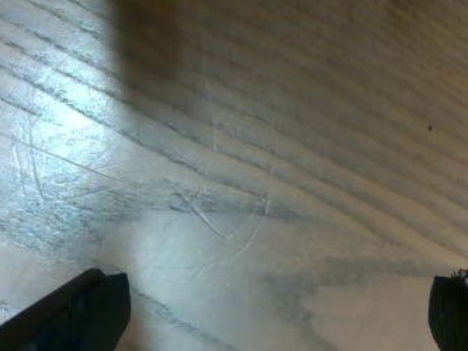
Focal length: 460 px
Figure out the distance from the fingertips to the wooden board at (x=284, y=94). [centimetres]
Around 7.1 centimetres.
